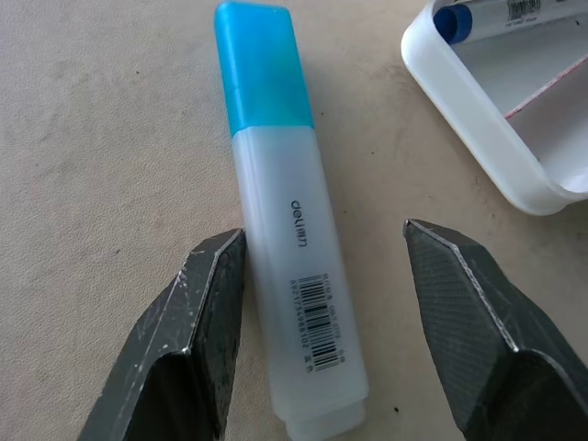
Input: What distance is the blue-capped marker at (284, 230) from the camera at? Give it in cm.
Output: The estimated depth of the blue-capped marker at (284, 230) from the camera is 9.6 centimeters.
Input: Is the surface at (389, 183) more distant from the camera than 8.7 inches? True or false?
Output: false
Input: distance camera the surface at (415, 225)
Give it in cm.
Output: Seen from the camera, the surface at (415, 225) lies at a depth of 10.0 centimeters.
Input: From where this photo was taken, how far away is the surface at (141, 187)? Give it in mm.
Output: The surface at (141, 187) is at a depth of 104 millimeters.
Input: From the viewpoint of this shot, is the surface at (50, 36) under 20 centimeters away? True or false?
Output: true
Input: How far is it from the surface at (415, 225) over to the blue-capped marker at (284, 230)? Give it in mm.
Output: From the surface at (415, 225) to the blue-capped marker at (284, 230) it is 36 millimeters.
